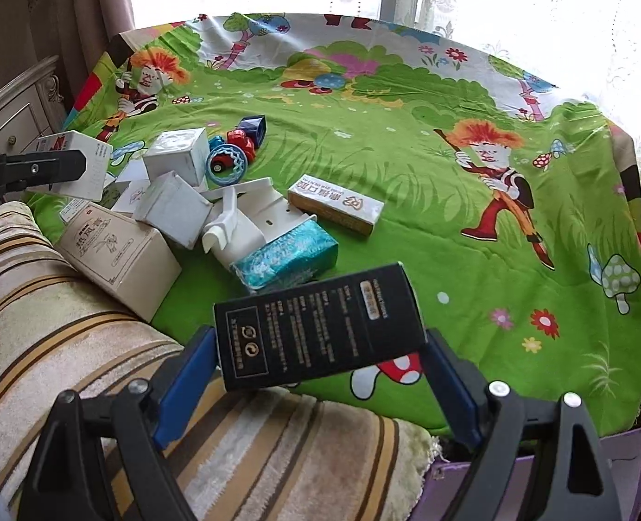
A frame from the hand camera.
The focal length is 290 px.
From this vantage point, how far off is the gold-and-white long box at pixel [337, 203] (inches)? Roughly 9.2 inches.
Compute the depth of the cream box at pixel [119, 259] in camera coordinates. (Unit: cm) Roughly 15.0 centimeters.
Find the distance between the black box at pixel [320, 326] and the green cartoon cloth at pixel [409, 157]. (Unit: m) Roughly 0.279 meters.
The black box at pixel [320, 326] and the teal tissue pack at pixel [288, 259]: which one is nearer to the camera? The black box.
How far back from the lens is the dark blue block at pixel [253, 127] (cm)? Roughly 29.8 centimeters.
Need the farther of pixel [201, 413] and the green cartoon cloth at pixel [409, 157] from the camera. The green cartoon cloth at pixel [409, 157].
